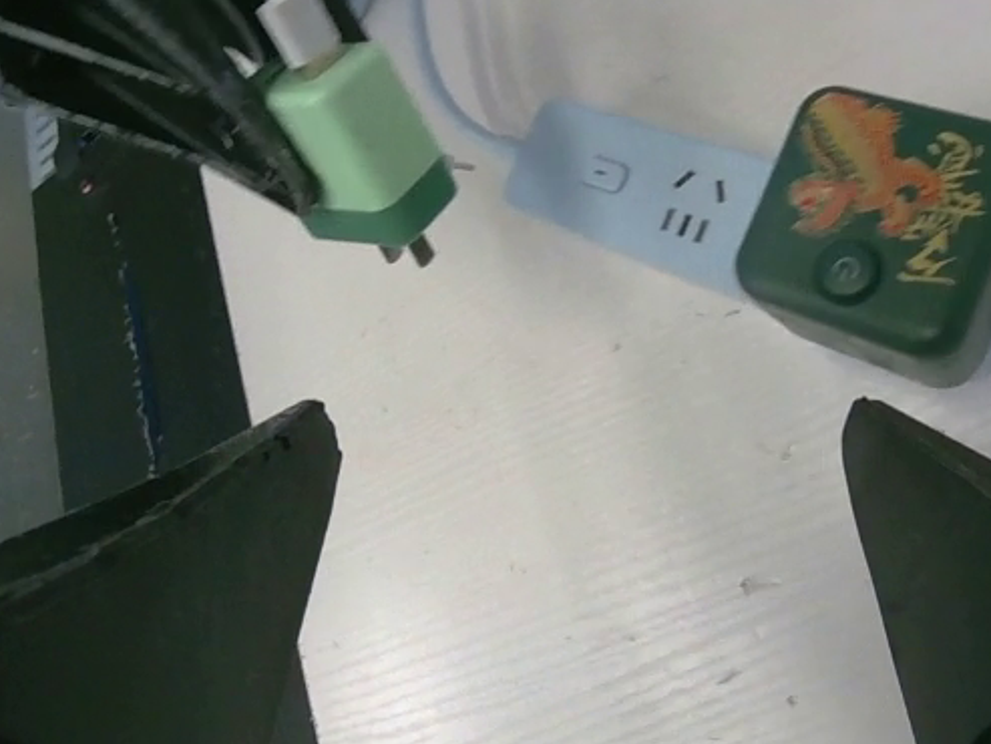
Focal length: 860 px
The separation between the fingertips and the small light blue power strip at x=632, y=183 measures 15.4 centimetres.
